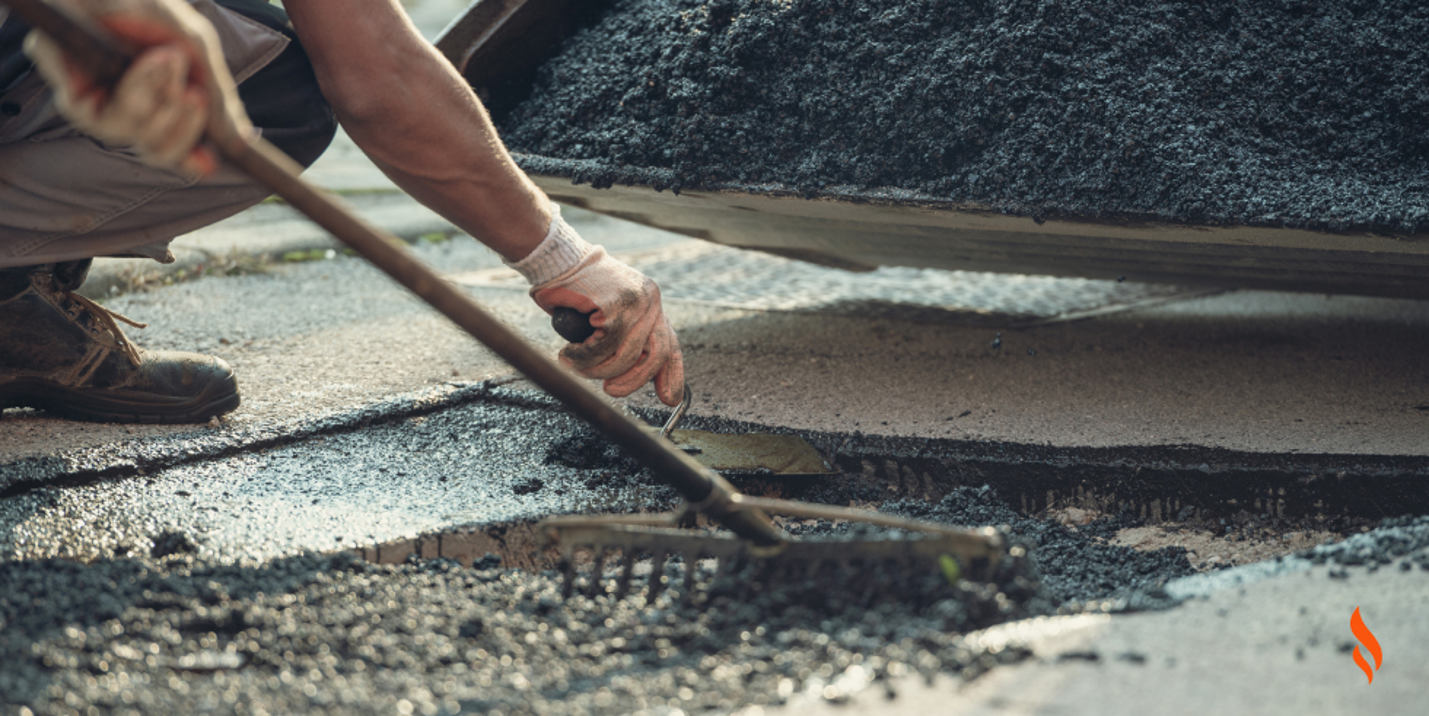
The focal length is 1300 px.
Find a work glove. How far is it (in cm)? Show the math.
Location: (611, 314)
Endpoints: (546, 235), (678, 403)
Apparent span = √((678 - 546)² + (403 - 235)²) = 214 px
True span ≈ 18.4 cm
Depth = focal length · true span / apparent span = 1300 · 18.4 / 214 = 111.8 cm
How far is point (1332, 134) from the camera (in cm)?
109.7
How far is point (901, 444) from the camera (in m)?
1.17
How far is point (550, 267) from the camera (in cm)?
111.0
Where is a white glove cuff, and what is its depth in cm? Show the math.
Location: (553, 253)
Endpoints: (527, 279), (575, 231)
Apparent span = √((575 - 527)² + (279 - 231)²) = 68 px
True span ≈ 5.8 cm
Depth = focal length · true span / apparent span = 1300 · 5.8 / 68 = 110.9 cm
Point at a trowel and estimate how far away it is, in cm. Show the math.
Location: (718, 444)
Endpoints: (551, 327), (837, 473)
Apparent span = √((837 - 551)² + (473 - 327)²) = 321 px
True span ≈ 28.4 cm
Depth = focal length · true span / apparent span = 1300 · 28.4 / 321 = 115.0 cm
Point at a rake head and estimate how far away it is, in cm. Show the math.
Location: (779, 562)
Endpoints: (547, 540), (1019, 557)
Apparent span = √((1019 - 547)² + (557 - 540)²) = 472 px
True span ≈ 30.9 cm
Depth = focal length · true span / apparent span = 1300 · 30.9 / 472 = 85.1 cm
